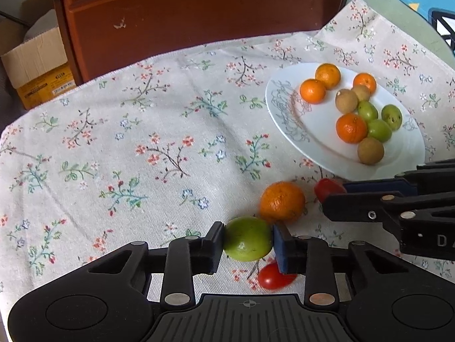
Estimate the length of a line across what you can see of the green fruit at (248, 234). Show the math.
Actual size ~ 2.8 cm
Edge pixels: (248, 216), (248, 261)
Size in pixels = 261 - 216 = 45 px
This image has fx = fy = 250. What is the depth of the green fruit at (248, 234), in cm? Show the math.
Distance from the camera = focal length * actual size / size in pixels = 250 * 2.8 / 45 = 15.6 cm
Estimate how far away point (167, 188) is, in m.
0.193
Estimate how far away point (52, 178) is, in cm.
17.7
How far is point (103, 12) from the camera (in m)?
0.199
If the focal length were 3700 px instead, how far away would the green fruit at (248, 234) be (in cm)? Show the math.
Distance from the camera = focal length * actual size / size in pixels = 3700 * 2.8 / 45 = 230.2 cm
